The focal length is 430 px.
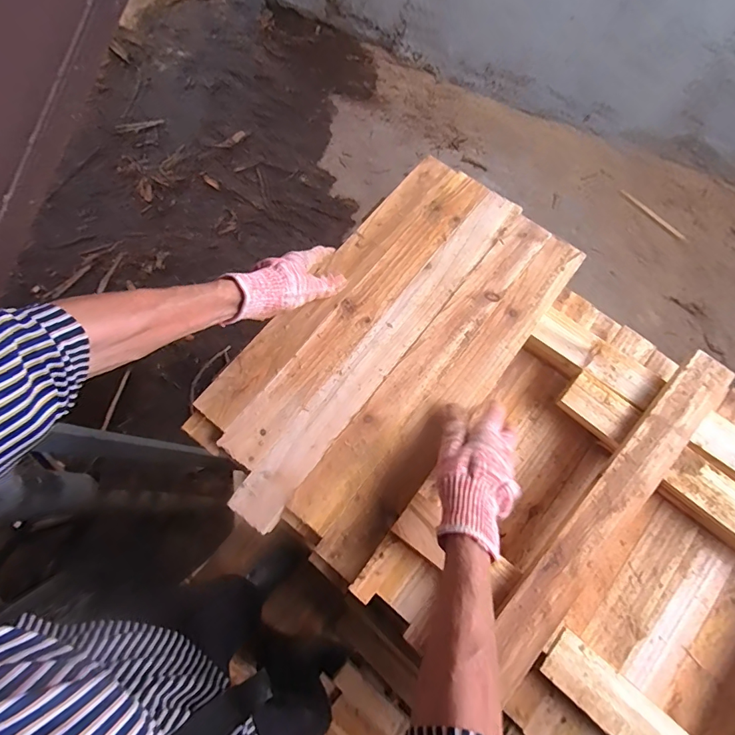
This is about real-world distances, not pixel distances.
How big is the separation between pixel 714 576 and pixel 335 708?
33.76 inches

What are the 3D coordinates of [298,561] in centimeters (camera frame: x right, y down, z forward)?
(-18.4, 51.7, 115.4)

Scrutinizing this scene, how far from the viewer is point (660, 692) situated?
48.4 cm

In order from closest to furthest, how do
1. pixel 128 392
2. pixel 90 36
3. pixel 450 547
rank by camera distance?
pixel 450 547 → pixel 90 36 → pixel 128 392

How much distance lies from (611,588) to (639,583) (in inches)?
1.39

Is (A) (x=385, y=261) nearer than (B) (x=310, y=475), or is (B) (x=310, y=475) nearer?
(B) (x=310, y=475)

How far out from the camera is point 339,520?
45.3cm

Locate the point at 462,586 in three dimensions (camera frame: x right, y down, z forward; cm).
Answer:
(7.8, 18.1, 35.8)

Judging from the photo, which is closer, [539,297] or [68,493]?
[539,297]

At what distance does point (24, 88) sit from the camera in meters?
0.735

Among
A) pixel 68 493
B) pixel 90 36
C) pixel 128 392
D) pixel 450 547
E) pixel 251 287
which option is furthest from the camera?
pixel 128 392

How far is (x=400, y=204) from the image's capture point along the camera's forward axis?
23.19 inches

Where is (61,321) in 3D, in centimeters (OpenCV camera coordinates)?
(-23.0, -3.5, 32.5)

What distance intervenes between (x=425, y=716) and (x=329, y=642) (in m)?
0.972

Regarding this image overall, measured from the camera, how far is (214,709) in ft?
1.281

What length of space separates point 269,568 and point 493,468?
936 millimetres

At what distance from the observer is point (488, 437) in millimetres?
440

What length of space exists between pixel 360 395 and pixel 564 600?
306 mm

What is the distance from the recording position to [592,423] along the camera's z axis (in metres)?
0.539

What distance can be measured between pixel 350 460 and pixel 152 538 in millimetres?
2005

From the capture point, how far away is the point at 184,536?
83.07 inches

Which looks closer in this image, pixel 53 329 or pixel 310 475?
pixel 53 329

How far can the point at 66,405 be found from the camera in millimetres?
341
